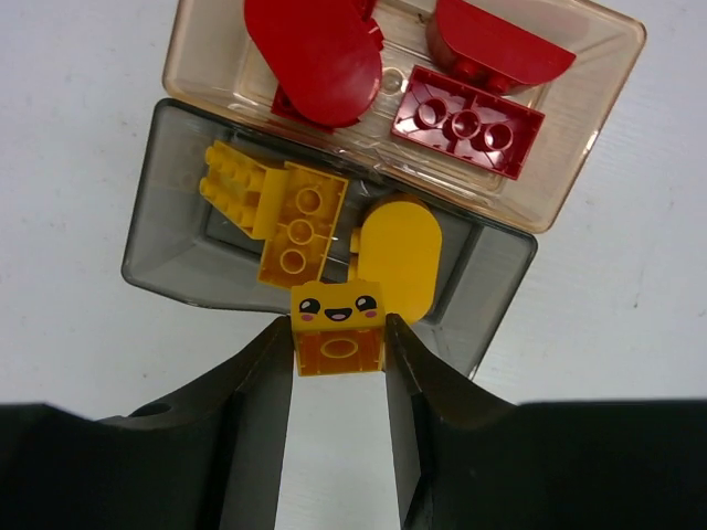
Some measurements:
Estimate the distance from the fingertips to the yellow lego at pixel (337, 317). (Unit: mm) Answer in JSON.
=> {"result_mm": 5}
